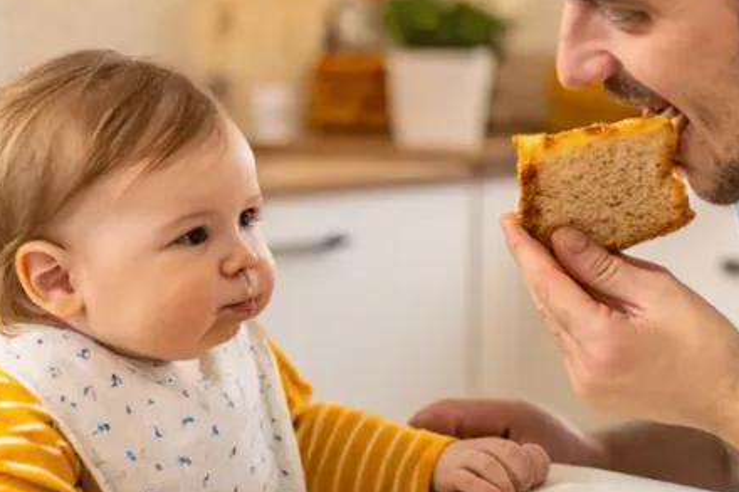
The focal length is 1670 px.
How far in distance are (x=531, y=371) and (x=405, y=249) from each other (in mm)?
478

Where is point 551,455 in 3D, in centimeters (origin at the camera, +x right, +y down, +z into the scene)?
(16, 19, 151)

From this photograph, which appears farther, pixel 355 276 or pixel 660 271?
pixel 355 276

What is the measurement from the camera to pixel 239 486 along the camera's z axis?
1.28 meters

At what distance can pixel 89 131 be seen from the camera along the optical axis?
1224 mm

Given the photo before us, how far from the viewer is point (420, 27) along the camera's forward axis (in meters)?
3.29

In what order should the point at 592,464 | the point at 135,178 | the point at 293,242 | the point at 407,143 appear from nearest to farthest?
the point at 135,178, the point at 592,464, the point at 293,242, the point at 407,143

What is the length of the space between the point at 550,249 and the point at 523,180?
6 cm

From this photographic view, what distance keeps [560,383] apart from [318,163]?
0.71 meters

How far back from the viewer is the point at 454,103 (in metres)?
3.27

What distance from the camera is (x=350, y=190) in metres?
2.89

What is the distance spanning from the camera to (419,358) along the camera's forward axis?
10.2 feet

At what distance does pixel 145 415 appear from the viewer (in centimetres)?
123

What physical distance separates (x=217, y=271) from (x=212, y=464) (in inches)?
5.7

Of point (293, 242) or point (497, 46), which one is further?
point (497, 46)

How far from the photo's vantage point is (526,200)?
52.7 inches

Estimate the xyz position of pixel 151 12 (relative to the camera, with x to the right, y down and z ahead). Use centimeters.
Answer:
(-45, -49, 347)

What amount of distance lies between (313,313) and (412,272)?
10.2 inches

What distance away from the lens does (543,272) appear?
1.32m

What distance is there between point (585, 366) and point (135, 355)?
1.13 ft

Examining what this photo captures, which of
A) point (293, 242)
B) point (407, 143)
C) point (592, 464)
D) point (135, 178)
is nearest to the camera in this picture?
point (135, 178)

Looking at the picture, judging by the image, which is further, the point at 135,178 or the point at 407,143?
the point at 407,143

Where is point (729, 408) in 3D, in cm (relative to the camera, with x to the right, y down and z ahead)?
(27, 12, 125)
